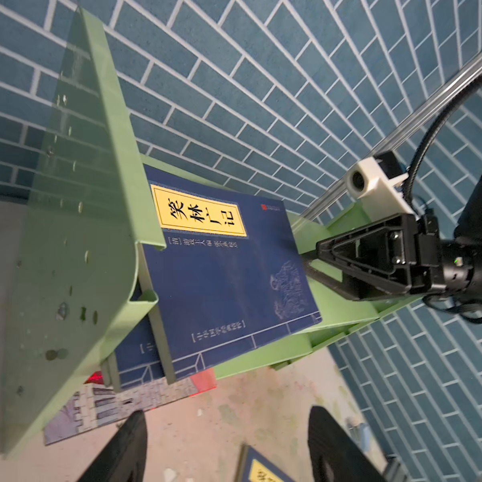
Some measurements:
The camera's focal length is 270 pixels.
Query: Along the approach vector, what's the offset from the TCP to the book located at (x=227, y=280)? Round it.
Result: 11cm
